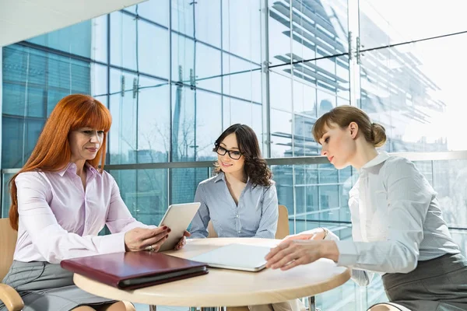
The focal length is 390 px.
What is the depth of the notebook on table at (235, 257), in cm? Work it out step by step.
Endpoints: (190, 259), (265, 267)
Real span ≈ 25.3 cm
Span in the image = √((265 - 190)² + (267 - 259)²) = 75 px
Depth = focal length · real span / span in the image = 390 · 25.3 / 75 = 131.6 cm
